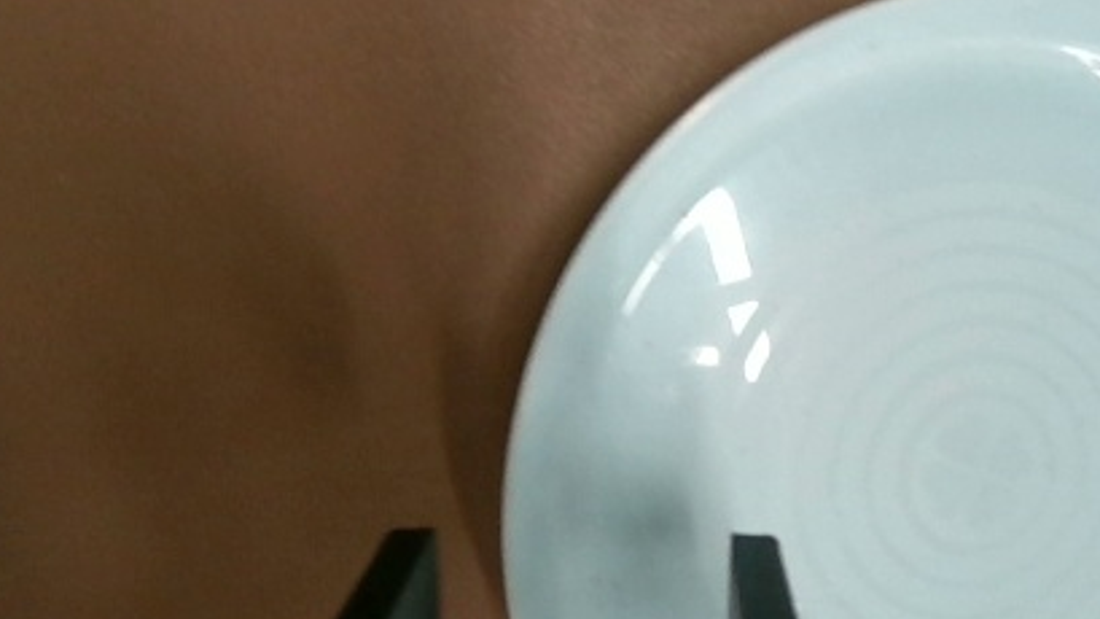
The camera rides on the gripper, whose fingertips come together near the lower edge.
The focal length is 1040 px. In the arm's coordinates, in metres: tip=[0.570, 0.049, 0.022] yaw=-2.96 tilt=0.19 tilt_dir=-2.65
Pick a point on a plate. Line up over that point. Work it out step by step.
Plate: at (1012, 300)
Where the gripper would land: (575, 551)
Offset right in the picture ≈ 0.085 m
Offset up in the picture ≈ 0.041 m
Picture right, in the arm's axes = (cos(yaw), sin(yaw)) = (cos(-2.96), sin(-2.96)) = (-0.984, -0.181)
Picture up, in the arm's axes = (-sin(yaw), cos(yaw)) = (0.181, -0.984)
Move = offset right × picture right + offset up × picture up = 0.085 × (-0.984, -0.181) + 0.041 × (0.181, -0.984) = (-0.076, -0.056) m
Target = tip + move = (0.570, 0.049) + (-0.076, -0.056) = (0.494, -0.007) m
Length of the move = √((-0.076)² + (-0.056)²) = 0.094 m
Lined up to begin with (within 0.02 m)? 0.094 ≥ 0.02, so no
